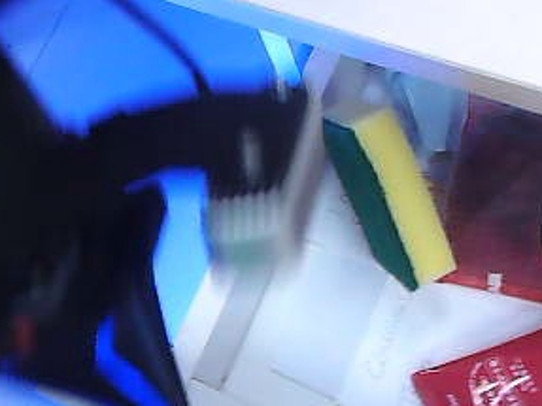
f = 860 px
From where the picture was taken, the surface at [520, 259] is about 52.4 centimetres away.
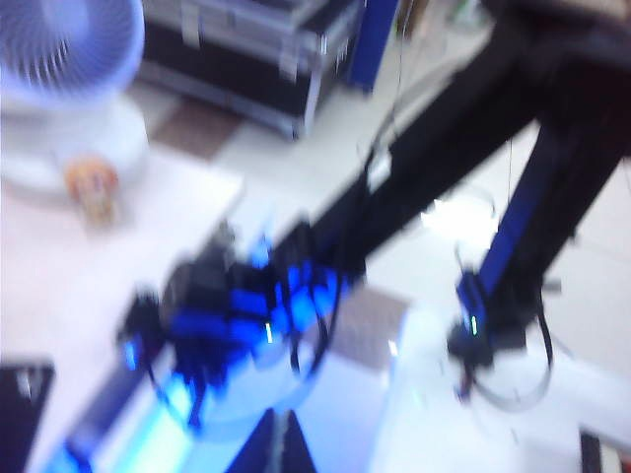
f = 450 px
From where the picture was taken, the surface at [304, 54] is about 160.5 centimetres away.
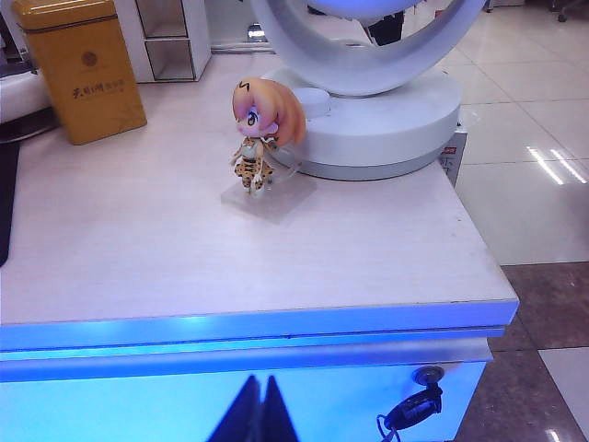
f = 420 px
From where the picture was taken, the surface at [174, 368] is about 29.3 centimetres away.
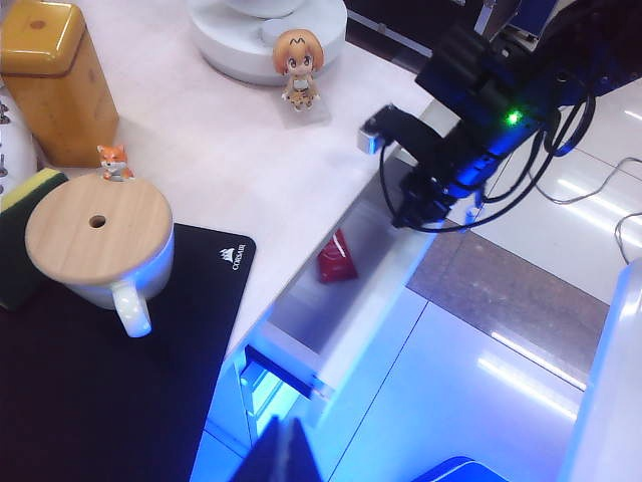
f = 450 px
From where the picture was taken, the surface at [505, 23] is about 186.7 centimetres away.
